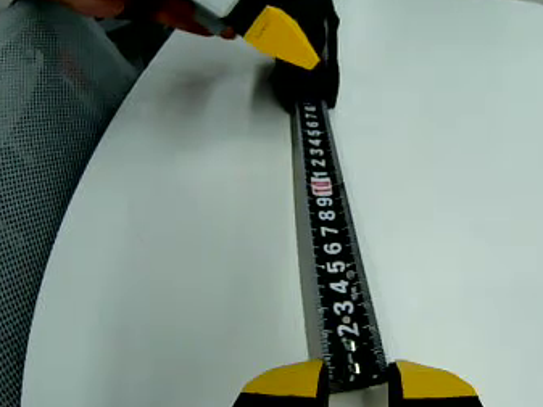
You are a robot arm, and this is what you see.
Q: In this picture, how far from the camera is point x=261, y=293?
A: 160 millimetres
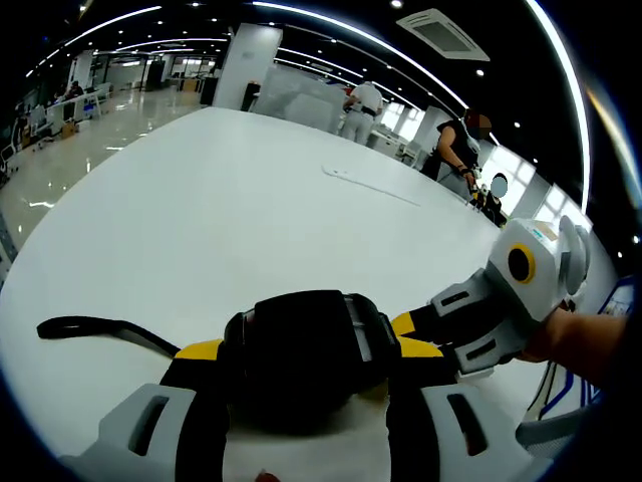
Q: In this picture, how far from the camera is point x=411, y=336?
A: 142 millimetres
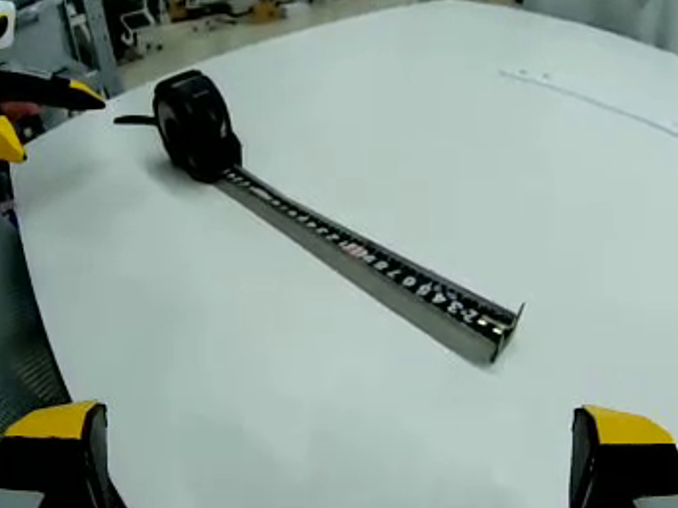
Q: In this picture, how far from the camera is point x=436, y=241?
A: 256 millimetres
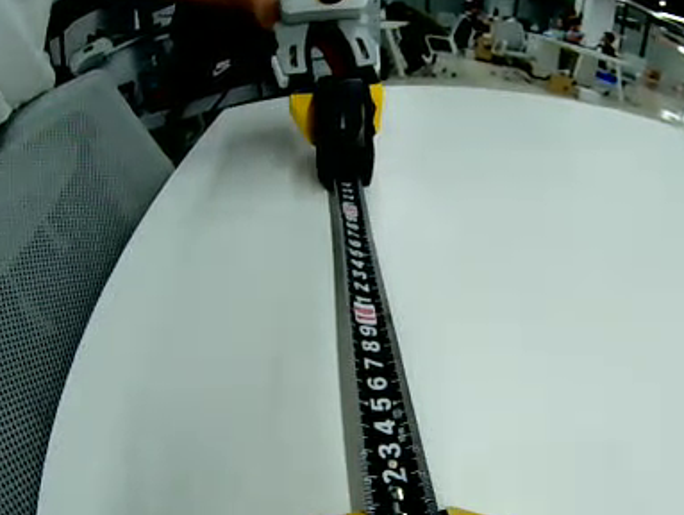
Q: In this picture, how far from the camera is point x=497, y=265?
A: 213 millimetres
